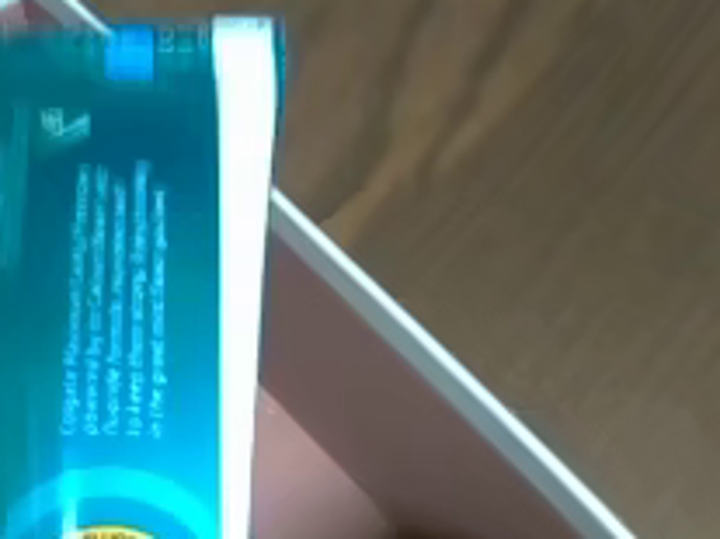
Prompt: Determine whether point (499,272) or point (36,8) is closer to the camera. Answer in JSON.
Response: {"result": "point (36,8)"}

Prompt: Is point (349,422) farther from the camera than point (603,495)? Answer in JSON.
Response: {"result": false}

Prompt: Find the depth of point (537,332). Use mm. Answer in JSON.
Response: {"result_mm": 323}

Prompt: What's the z-distance of point (547,377) from the camera, in mm? Answer in JSON.
Response: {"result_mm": 318}

Prompt: is point (95,126) closer than 200 mm to the camera
Answer in JSON.
Response: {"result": true}

Prompt: In three-dimensional space, how far apart are point (603,495) and point (537,332), in mm? Answer in JSON.
Response: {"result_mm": 46}

